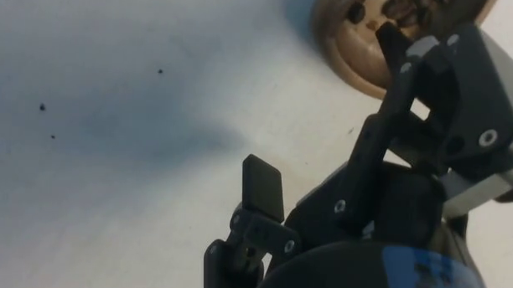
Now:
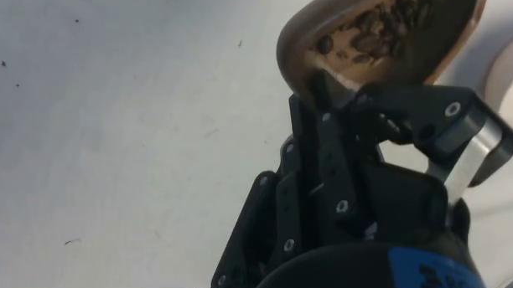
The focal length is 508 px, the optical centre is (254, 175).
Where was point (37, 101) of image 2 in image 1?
[73, 159]
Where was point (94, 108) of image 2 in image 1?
[145, 177]
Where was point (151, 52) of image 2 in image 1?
[241, 124]
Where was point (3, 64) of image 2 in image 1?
[42, 108]
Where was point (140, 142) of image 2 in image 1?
[188, 223]
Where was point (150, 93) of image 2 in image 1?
[222, 170]
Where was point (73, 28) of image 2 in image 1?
[153, 79]
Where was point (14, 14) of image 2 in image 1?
[78, 48]
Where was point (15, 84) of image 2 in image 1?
[50, 135]
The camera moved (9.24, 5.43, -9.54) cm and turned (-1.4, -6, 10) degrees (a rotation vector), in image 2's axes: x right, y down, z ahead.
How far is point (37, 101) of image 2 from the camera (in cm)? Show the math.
In image 1: (73, 159)
Lens distortion: small
Corrected for the turn = (73, 159) rotated by (1.4, 6, -10) degrees = (130, 173)
Disparity in x = 130 - 37 = 93 px
Pixels from centre = 130 - 254 = -124 px
Depth = (focal length · move right - pixels from centre · move ahead) / disparity = (508 · 9.24 - (-124) · (-9.54)) / 93 = (4693.92 - 1182.96) / 93 = 3510.96 / 93 = 37.8 cm
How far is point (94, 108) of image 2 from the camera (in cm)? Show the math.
In image 1: (145, 177)
Lens distortion: small
Corrected for the turn = (145, 177) rotated by (1.4, 6, -10) degrees = (200, 179)
Disparity in x = 200 - 94 = 106 px
Pixels from centre = 200 - 254 = -54 px
Depth = (focal length · move right - pixels from centre · move ahead) / disparity = (508 · 9.24 - (-54) · (-9.54)) / 106 = (4693.92 - 515.16) / 106 = 4178.76 / 106 = 39.4 cm
